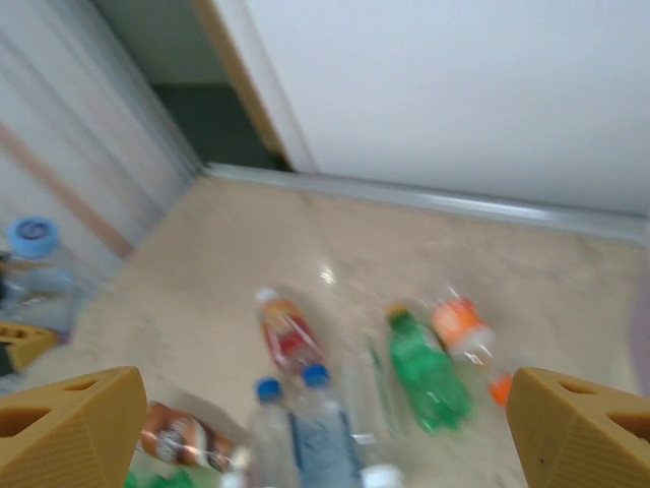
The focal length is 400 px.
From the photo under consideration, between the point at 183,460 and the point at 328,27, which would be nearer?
the point at 183,460

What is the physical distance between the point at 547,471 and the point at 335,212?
636 millimetres

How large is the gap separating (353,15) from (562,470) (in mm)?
602

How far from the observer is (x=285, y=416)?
473mm

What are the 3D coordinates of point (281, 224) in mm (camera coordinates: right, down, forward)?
(-75, -32, 733)

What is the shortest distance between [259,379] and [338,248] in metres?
0.235

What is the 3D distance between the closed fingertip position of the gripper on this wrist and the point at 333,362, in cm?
45.1

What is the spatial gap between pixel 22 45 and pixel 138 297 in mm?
463

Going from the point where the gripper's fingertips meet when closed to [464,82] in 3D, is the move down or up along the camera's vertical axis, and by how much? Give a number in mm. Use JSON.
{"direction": "up", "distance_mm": 254}

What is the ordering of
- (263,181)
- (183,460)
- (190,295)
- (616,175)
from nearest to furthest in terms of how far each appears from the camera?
(183,460)
(616,175)
(190,295)
(263,181)

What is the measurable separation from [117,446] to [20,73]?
2.659 feet

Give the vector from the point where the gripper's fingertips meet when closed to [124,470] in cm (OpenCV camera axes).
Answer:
(-4.5, 1.7, -0.6)

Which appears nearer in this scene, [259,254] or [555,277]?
[555,277]

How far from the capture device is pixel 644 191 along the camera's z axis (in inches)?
21.32

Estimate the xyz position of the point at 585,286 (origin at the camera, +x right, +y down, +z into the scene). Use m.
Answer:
(0.320, 0.054, 0.483)

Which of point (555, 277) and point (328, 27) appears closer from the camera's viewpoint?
point (555, 277)

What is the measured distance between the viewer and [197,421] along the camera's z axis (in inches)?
19.41

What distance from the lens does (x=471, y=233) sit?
0.587m

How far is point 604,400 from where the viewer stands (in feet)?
0.242

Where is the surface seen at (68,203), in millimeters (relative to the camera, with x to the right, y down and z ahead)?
(-492, -73, 768)

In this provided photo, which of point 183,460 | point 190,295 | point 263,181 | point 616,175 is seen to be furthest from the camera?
point 263,181

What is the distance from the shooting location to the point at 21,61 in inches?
26.11

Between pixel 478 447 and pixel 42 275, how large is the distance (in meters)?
0.453

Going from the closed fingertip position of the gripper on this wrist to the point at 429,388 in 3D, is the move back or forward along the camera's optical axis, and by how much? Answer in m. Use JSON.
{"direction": "forward", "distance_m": 0.319}

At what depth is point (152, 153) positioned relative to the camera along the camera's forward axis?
2.922 ft

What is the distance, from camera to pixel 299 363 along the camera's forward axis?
50.2 cm

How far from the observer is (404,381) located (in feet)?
1.453
